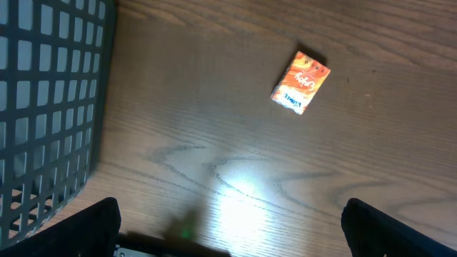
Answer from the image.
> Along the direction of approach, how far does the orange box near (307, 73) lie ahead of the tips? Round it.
24 centimeters.
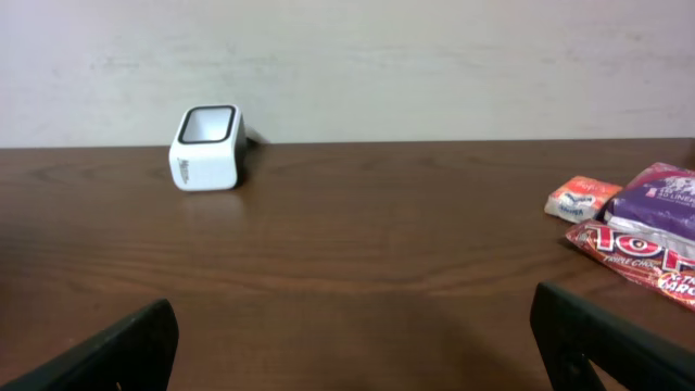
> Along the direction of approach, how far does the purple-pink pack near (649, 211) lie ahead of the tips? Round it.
22 centimeters.
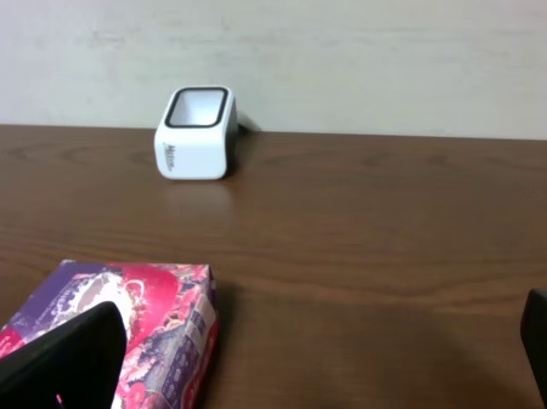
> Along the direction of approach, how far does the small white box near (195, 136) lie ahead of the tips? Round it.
38 centimeters.
